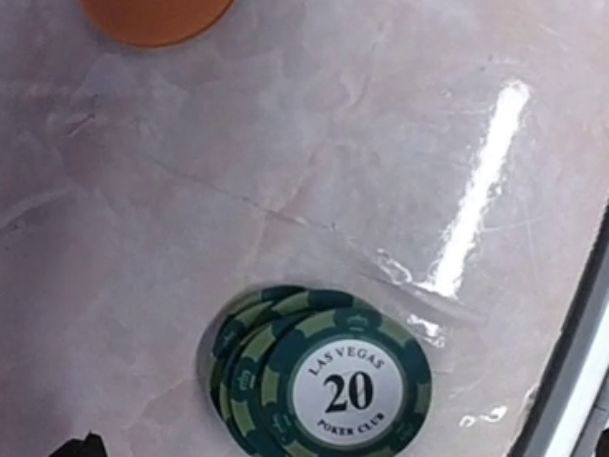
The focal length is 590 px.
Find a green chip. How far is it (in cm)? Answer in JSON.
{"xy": [345, 381], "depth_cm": 12.9}
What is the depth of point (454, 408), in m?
0.155
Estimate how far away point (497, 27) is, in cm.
16.7
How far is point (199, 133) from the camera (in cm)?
15.3
